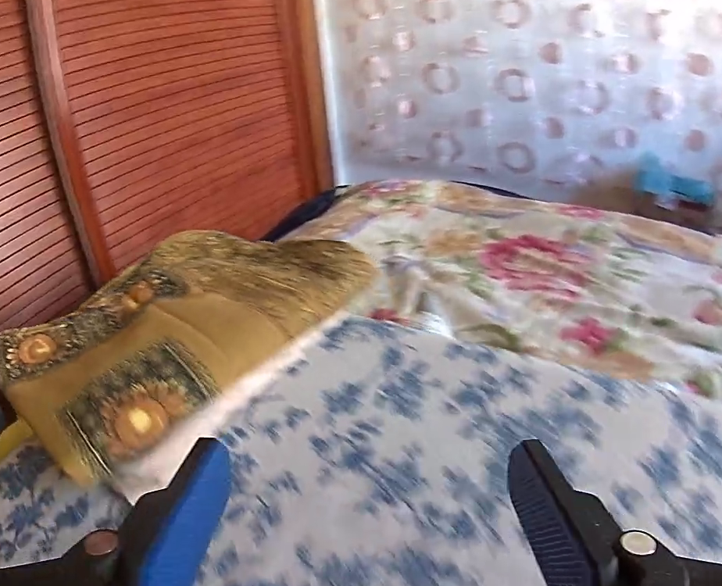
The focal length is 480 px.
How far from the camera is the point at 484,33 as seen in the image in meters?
1.72

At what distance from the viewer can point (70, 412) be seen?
30.0 centimetres

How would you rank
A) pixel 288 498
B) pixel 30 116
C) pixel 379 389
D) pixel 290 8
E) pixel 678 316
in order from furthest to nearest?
pixel 290 8 > pixel 678 316 > pixel 30 116 > pixel 379 389 > pixel 288 498

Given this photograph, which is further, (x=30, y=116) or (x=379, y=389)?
(x=30, y=116)

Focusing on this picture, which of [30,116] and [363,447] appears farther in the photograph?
[30,116]

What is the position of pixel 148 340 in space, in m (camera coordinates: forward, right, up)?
(0.356, -0.166, -0.035)

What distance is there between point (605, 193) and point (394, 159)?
0.95 m

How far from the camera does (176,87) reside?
36.01 inches

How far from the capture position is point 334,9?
197.5 centimetres

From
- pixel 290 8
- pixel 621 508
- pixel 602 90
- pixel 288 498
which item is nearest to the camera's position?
pixel 621 508

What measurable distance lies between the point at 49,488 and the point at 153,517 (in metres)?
0.31

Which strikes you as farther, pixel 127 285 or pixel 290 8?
pixel 290 8

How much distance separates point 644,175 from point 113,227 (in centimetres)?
174.5

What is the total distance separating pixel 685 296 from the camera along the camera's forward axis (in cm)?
87.1

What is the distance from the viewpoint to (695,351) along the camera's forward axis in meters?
0.71

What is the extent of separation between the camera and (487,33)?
171.0cm

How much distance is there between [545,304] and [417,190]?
0.63 metres

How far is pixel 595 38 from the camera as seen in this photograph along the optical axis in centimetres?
150.7

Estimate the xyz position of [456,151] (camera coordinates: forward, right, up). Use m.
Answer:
(2.028, 0.408, 0.609)

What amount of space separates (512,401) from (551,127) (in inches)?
68.33

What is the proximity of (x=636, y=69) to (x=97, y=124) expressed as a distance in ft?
5.73

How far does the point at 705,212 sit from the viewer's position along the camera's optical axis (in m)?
1.41

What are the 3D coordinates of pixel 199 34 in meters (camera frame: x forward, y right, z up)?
(0.925, -0.350, 0.568)
